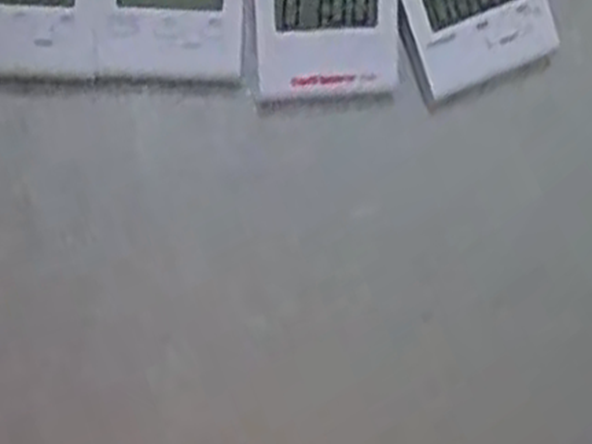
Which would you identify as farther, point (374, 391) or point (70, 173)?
point (374, 391)

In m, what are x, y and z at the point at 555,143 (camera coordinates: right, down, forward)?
(0.117, -0.035, 0.450)

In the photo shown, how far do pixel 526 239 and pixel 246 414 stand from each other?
0.15 meters

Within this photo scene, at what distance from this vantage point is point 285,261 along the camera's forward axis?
435mm

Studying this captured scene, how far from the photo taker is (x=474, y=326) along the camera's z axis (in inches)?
19.05

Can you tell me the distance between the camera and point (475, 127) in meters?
0.43

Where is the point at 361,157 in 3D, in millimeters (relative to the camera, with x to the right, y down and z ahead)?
(28, -27, 421)

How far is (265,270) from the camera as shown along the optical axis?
1.421 ft

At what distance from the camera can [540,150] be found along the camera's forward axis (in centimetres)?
45.1

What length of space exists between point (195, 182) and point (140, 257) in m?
0.04

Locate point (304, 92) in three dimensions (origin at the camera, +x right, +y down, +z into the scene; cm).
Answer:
(0.3, -5.2, 40.1)

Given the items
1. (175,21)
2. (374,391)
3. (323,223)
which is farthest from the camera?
(374,391)

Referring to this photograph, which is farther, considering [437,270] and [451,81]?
[437,270]

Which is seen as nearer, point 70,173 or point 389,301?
point 70,173

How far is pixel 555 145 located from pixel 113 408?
0.23 meters

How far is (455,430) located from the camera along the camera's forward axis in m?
0.51

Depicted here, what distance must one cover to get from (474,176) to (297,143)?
86mm

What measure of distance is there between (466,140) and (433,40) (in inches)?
2.17

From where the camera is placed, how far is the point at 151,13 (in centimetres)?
38.2

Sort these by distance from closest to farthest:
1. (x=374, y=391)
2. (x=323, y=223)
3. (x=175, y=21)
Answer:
(x=175, y=21)
(x=323, y=223)
(x=374, y=391)

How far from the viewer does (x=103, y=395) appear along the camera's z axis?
428 millimetres

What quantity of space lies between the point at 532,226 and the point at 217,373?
0.16 meters

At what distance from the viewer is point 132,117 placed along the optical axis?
396 mm
